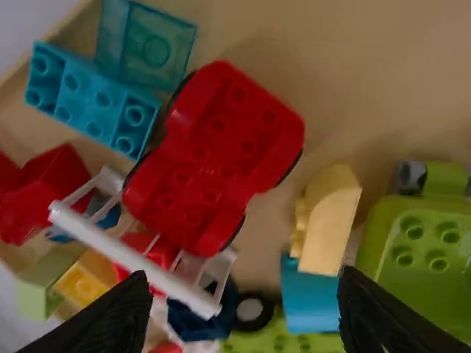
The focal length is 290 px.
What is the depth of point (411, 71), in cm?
13.3
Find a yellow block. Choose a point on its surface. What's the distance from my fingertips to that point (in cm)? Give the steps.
Where the fingertips would meet: at (243, 283), depth: about 9.5 cm
Yellow block: at (326, 206), depth: about 13.0 cm
Ahead = object depth - fingertip depth = 13.0 - 9.5 = 3.5 cm
Right of the fingertips: about 3.8 cm
Down from the fingertips: about -2.2 cm
Distance = sqrt(ahead^2 + right^2 + down^2) = sqrt(3.5^2 + 3.8^2 + (-2.2)^2) = 5.6 cm
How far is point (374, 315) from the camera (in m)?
0.069
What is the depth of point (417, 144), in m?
0.144
